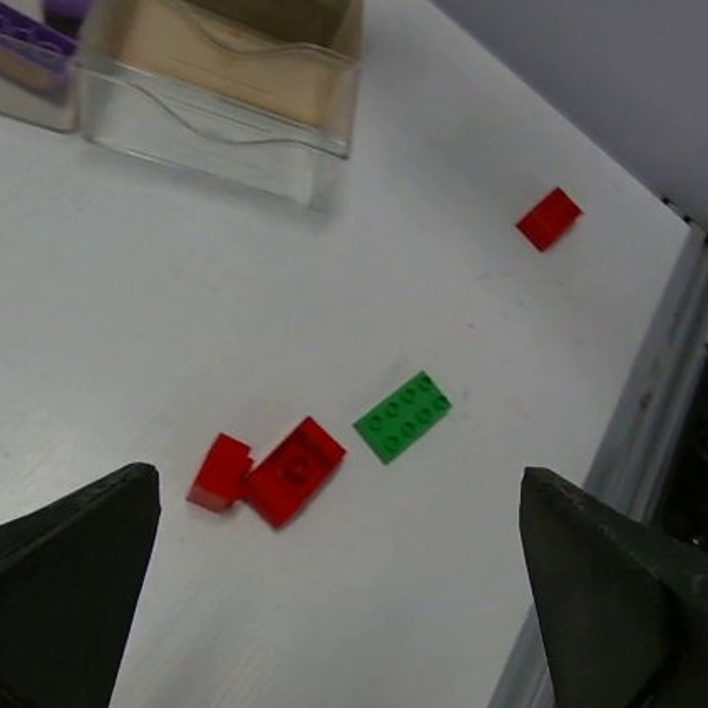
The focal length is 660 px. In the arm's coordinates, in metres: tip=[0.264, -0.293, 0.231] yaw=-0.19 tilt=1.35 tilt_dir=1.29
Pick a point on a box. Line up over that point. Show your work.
Box: at (188, 87)
Going straight down, the gripper lands at: (181, 614)
Gap right in the image ≈ -0.043 m
Gap up in the image ≈ 0.348 m
Image right, in the arm's axes = (cos(yaw), sin(yaw)) = (cos(-0.19), sin(-0.19)) = (0.982, -0.189)
Image up, in the arm's axes = (-sin(yaw), cos(yaw)) = (0.189, 0.982)
Move = gap right × image right + gap up × image up = -0.043 × (0.982, -0.189) + 0.348 × (0.189, 0.982) = (0.024, 0.350) m
Goal = tip + move = (0.264, -0.293) + (0.024, 0.350) = (0.288, 0.057) m
Length of the move = √(0.024² + 0.350²) = 0.351 m
Already lined up (within 0.02 m)? 0.351 ≥ 0.02, so no
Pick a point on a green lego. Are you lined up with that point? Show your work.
Green lego: at (417, 405)
Going straight down, the gripper lands at: (181, 614)
Gap right in the image ≈ 0.131 m
Gap up in the image ≈ 0.136 m
Image right, in the arm's axes = (cos(yaw), sin(yaw)) = (cos(-0.19), sin(-0.19)) = (0.982, -0.189)
Image up, in the arm's axes = (-sin(yaw), cos(yaw)) = (0.189, 0.982)
Move = gap right × image right + gap up × image up = 0.131 × (0.982, -0.189) + 0.136 × (0.189, 0.982) = (0.154, 0.109) m
Goal = tip + move = (0.264, -0.293) + (0.154, 0.109) = (0.418, -0.184) m
Length of the move = √(0.154² + 0.109²) = 0.189 m
Lined up (within 0.02 m)? 0.189 ≥ 0.02, so no
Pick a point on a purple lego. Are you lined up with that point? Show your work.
Purple lego: at (12, 42)
Going straight down, the gripper lands at: (181, 614)
Gap right in the image ≈ -0.136 m
Gap up in the image ≈ 0.279 m
Image right, in the arm's axes = (cos(yaw), sin(yaw)) = (cos(-0.19), sin(-0.19)) = (0.982, -0.189)
Image up, in the arm's axes = (-sin(yaw), cos(yaw)) = (0.189, 0.982)
Move = gap right × image right + gap up × image up = -0.136 × (0.982, -0.189) + 0.279 × (0.189, 0.982) = (-0.081, 0.300) m
Goal = tip + move = (0.264, -0.293) + (-0.081, 0.300) = (0.183, 0.007) m
Length of the move = √((-0.081)² + 0.300²) = 0.311 m
Lined up (within 0.02 m)? 0.311 ≥ 0.02, so no
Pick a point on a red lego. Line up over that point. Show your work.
Red lego: at (551, 218)
Going straight down, the gripper lands at: (181, 614)
Gap right in the image ≈ 0.247 m
Gap up in the image ≈ 0.318 m
Image right, in the arm's axes = (cos(yaw), sin(yaw)) = (cos(-0.19), sin(-0.19)) = (0.982, -0.189)
Image up, in the arm's axes = (-sin(yaw), cos(yaw)) = (0.189, 0.982)
Move = gap right × image right + gap up × image up = 0.247 × (0.982, -0.189) + 0.318 × (0.189, 0.982) = (0.303, 0.266) m
Goal = tip + move = (0.264, -0.293) + (0.303, 0.266) = (0.567, -0.027) m
Length of the move = √(0.303² + 0.266²) = 0.403 m
Already lined up (within 0.02 m)? 0.403 ≥ 0.02, so no
